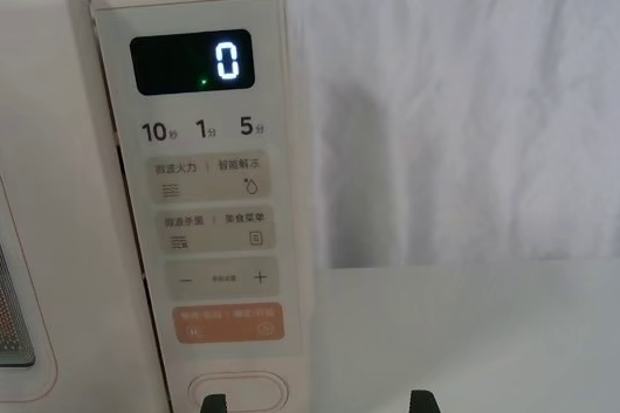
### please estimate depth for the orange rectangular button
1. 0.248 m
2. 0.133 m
1

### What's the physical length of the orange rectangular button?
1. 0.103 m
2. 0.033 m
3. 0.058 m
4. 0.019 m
3

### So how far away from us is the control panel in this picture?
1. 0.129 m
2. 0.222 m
2

